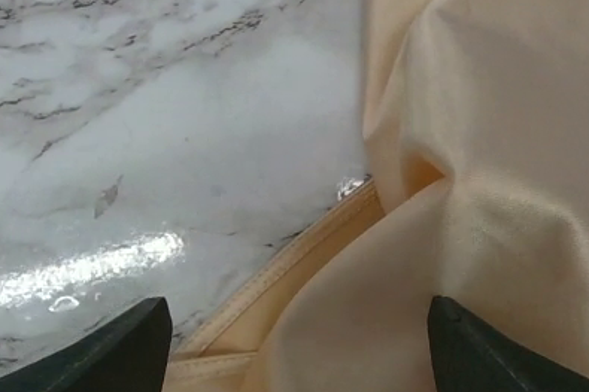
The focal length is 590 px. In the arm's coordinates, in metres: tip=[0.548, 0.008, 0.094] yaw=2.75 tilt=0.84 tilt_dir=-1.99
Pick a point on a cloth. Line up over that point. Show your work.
Cloth: pixel (579, 112)
Spot straight below the gripper: (298, 299)
Gap right in the image ≈ 0.087 m
Gap up in the image ≈ 0.056 m
Image right, in the arm's axes = (cos(yaw), sin(yaw)) = (cos(2.75), sin(2.75)) = (-0.924, 0.382)
Image up, in the arm's axes = (-sin(yaw), cos(yaw)) = (-0.382, -0.924)
Move = gap right × image right + gap up × image up = 0.087 × (-0.924, 0.382) + 0.056 × (-0.382, -0.924) = (-0.102, -0.019) m
Target = tip + move = (0.548, 0.008) + (-0.102, -0.019) = (0.446, -0.011) m
Distance to move = √((-0.102)² + (-0.019)²) = 0.104 m
Lined up before the move (within 0.02 m)? 0.104 ≥ 0.02, so no
